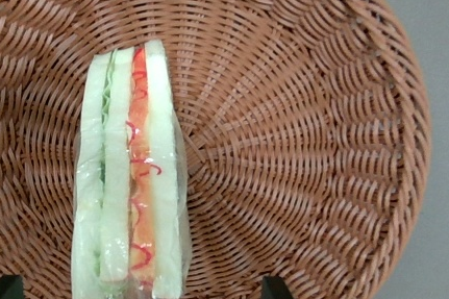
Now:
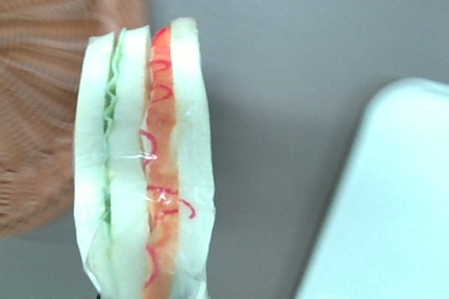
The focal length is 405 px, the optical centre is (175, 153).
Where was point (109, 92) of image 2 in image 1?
moved
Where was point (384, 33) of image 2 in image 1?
out of view
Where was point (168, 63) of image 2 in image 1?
moved
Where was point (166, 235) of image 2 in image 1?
moved
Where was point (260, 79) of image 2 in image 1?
[441, 284]
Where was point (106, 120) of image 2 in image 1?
moved
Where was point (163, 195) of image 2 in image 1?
moved
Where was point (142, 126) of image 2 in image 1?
moved
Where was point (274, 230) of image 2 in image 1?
out of view
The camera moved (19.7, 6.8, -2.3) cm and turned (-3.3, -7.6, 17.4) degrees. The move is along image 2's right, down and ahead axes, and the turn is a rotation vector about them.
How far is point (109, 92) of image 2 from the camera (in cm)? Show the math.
Match in image 1: it moved, so can't triangulate
Depth by eye ≈ 15.5 cm
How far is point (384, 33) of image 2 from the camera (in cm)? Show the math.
Match in image 1: out of view, so can't triangulate
Depth by eye ≈ 29.0 cm
